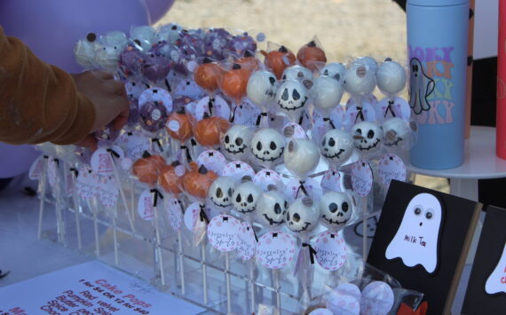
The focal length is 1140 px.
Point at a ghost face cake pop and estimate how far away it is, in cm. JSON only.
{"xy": [291, 98], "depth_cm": 126.0}
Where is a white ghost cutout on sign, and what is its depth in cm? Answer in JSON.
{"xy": [418, 233], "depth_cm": 119.9}
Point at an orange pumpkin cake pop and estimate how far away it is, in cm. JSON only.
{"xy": [199, 182], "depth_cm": 128.9}
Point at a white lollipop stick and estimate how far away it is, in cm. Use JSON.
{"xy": [43, 194], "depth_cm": 161.7}
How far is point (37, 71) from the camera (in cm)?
121.7
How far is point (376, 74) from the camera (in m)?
1.319
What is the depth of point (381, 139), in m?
1.277
